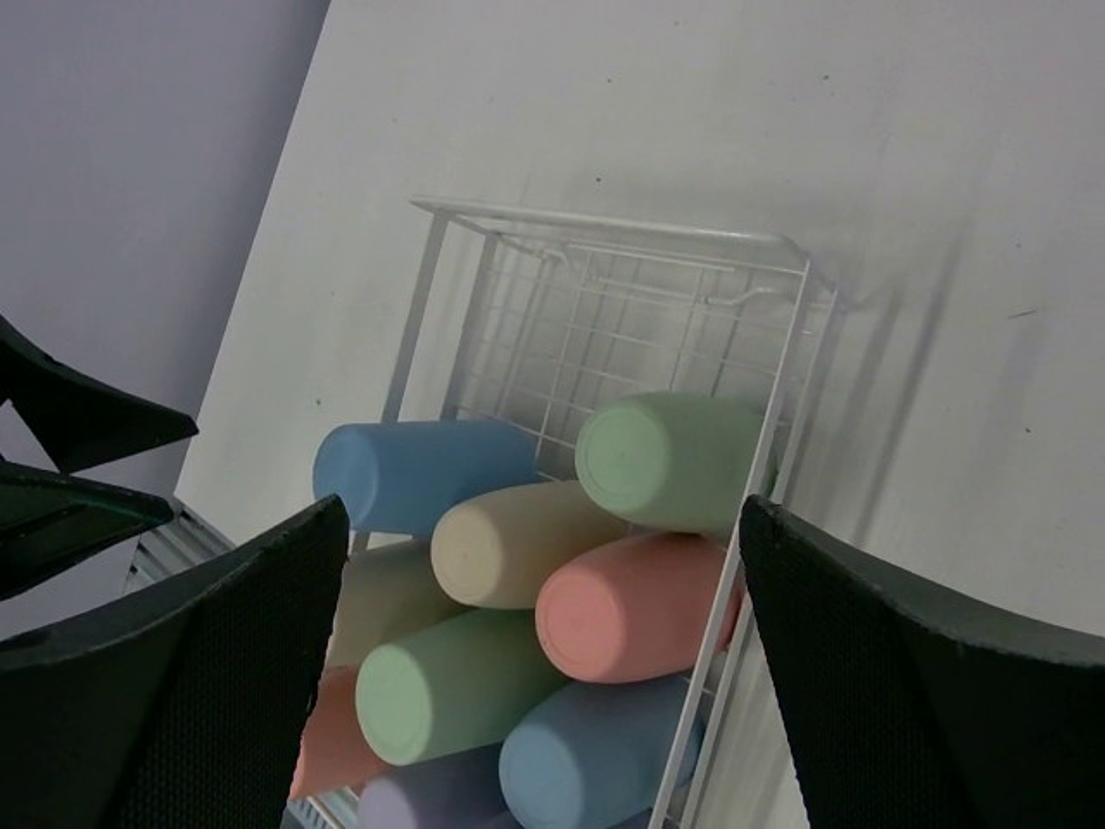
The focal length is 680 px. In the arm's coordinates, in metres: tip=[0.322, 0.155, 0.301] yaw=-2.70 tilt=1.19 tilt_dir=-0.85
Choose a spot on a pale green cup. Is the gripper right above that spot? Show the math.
Pale green cup: at (662, 456)
Going straight down, the gripper lands at: (835, 552)
Offset right in the picture: about -0.038 m
Offset up in the picture: about 0.038 m
Picture right, in the arm's axes = (cos(yaw), sin(yaw)) = (cos(-2.70), sin(-2.70)) = (-0.904, -0.427)
Picture up, in the arm's axes = (-sin(yaw), cos(yaw)) = (0.427, -0.904)
Move = offset right * picture right + offset up * picture up = -0.038 * (-0.904, -0.427) + 0.038 * (0.427, -0.904) = (0.051, -0.018) m
Goal = tip + move = (0.322, 0.155) + (0.051, -0.018) = (0.373, 0.137) m
Length of the move = sqrt(0.051^2 + (-0.018)^2) = 0.054 m
Lined up (within 0.02 m)? 0.054 >= 0.02, so no
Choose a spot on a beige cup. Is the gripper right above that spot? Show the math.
Beige cup: at (496, 544)
Going straight down, the gripper lands at: (835, 552)
Offset right in the picture: about -0.135 m
Offset up in the picture: about 0.004 m
Picture right, in the arm's axes = (cos(yaw), sin(yaw)) = (cos(-2.70), sin(-2.70)) = (-0.904, -0.427)
Picture up, in the arm's axes = (-sin(yaw), cos(yaw)) = (0.427, -0.904)
Move = offset right * picture right + offset up * picture up = -0.135 * (-0.904, -0.427) + 0.004 * (0.427, -0.904) = (0.124, 0.054) m
Goal = tip + move = (0.322, 0.155) + (0.124, 0.054) = (0.446, 0.209) m
Length of the move = sqrt(0.124^2 + 0.054^2) = 0.135 m
Lined up (within 0.02 m)? 0.135 >= 0.02, so no
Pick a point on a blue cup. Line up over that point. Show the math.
Blue cup: at (397, 475)
Going straight down, the gripper lands at: (835, 552)
Offset right in the picture: about -0.198 m
Offset up in the picture: about 0.044 m
Picture right, in the arm's axes = (cos(yaw), sin(yaw)) = (cos(-2.70), sin(-2.70)) = (-0.904, -0.427)
Picture up, in the arm's axes = (-sin(yaw), cos(yaw)) = (0.427, -0.904)
Move = offset right * picture right + offset up * picture up = -0.198 * (-0.904, -0.427) + 0.044 * (0.427, -0.904) = (0.198, 0.045) m
Goal = tip + move = (0.322, 0.155) + (0.198, 0.045) = (0.520, 0.200) m
Length of the move = sqrt(0.198^2 + 0.045^2) = 0.203 m
Already lined up (within 0.02 m)? 0.203 >= 0.02, so no
